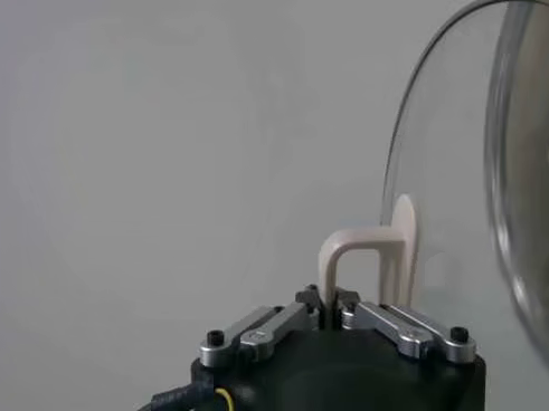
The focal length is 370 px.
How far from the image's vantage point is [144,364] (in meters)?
0.633

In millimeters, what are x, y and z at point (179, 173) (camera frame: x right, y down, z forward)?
(-143, -48, 575)

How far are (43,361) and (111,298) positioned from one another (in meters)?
0.182

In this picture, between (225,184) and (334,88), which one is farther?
(225,184)

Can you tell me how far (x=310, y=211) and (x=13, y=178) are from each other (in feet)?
1.596

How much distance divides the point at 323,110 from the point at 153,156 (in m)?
0.268

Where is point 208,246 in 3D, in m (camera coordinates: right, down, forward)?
(-0.101, 0.064, 0.582)

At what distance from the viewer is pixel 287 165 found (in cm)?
54.2

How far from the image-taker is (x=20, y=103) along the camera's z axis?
611 mm

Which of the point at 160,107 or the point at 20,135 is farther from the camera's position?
the point at 20,135

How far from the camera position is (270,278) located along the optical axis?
57.1 cm

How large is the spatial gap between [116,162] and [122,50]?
0.167 metres

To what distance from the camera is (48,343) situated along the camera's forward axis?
2.174 feet

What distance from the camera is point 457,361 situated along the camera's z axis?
0.145 m

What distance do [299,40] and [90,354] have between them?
614 mm

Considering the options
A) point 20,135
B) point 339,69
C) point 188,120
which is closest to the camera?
point 339,69

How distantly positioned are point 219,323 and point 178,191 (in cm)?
21.9

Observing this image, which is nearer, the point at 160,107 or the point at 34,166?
the point at 160,107

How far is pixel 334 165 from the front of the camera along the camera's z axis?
1.737 feet

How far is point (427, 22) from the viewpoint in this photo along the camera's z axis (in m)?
0.481

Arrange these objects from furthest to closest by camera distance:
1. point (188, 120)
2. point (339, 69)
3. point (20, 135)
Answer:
point (20, 135) → point (188, 120) → point (339, 69)

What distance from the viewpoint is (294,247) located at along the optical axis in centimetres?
55.7

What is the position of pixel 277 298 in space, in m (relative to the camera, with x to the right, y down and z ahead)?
(0.006, 0.146, 0.574)
